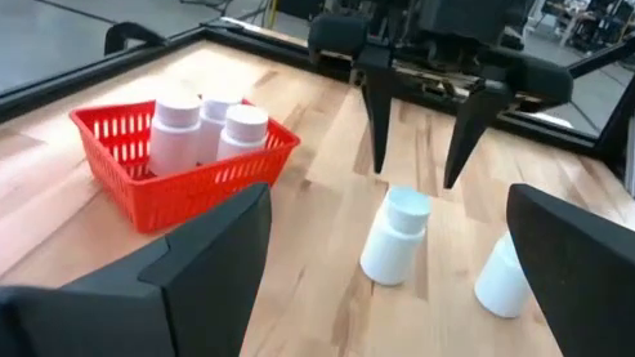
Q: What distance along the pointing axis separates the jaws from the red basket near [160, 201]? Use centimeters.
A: 16.3 centimeters.
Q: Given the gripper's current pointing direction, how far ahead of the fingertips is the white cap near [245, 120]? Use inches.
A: 9.2 inches.
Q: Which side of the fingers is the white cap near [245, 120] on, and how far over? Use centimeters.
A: Left by 10.2 centimeters.
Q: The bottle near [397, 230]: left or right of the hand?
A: Right.
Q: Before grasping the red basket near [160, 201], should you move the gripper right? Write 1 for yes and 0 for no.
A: 0
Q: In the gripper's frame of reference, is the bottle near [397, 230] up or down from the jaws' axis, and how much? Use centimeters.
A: Down by 11.8 centimeters.
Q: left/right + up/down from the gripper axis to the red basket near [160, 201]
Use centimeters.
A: Left by 14.9 centimeters, then down by 9.4 centimeters.
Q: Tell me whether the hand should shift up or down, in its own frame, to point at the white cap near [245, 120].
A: Down.
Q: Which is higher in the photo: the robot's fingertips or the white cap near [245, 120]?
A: The white cap near [245, 120].
